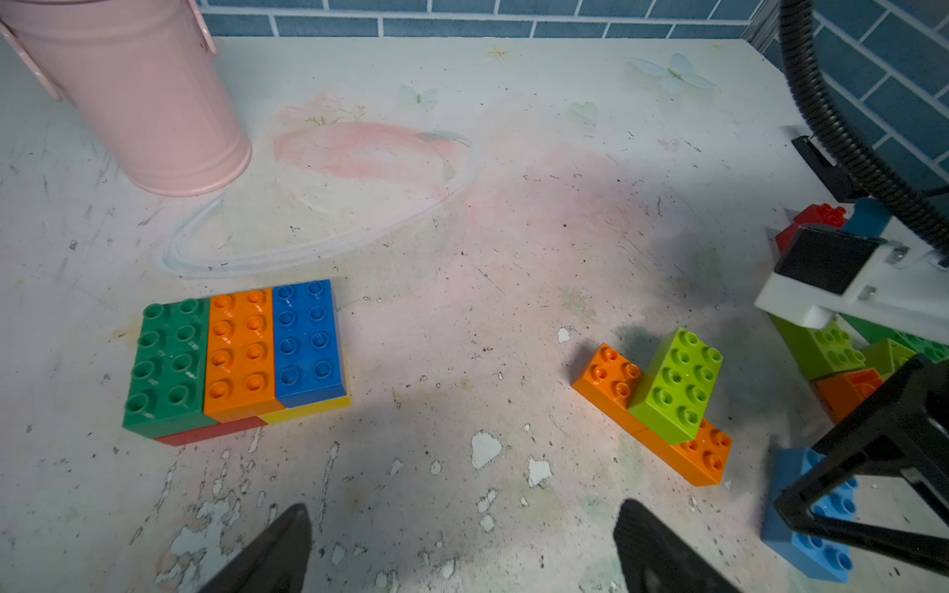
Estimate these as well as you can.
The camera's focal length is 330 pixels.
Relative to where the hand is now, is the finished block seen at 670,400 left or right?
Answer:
right
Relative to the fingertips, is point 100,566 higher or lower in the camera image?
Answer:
lower
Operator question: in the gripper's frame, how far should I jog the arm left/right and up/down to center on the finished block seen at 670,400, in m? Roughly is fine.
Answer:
0.12m right, 0.04m down
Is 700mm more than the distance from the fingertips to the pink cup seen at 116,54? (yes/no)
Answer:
yes
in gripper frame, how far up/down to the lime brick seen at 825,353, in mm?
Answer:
47mm down
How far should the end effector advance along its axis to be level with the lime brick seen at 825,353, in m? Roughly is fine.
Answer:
approx. 0.15m
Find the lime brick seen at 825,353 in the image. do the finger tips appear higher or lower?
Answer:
lower
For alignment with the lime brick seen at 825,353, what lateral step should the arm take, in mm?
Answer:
272mm right
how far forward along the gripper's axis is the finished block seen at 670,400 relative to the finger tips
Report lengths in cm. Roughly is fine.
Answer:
approx. 9cm
